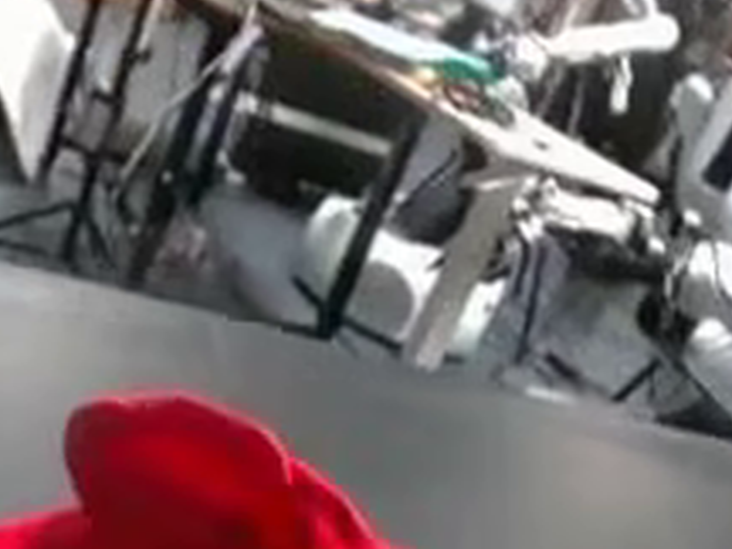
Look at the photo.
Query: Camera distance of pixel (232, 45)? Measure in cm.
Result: Approx. 216.2 centimeters
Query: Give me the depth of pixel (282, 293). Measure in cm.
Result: Approx. 309.7 centimeters
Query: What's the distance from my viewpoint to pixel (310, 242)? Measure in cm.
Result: Approx. 314.4 centimeters
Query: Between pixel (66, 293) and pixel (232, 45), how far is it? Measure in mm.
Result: Approx. 1663 millimeters
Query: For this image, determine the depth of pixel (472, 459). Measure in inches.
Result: Approx. 23.2 inches
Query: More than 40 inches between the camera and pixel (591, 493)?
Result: No
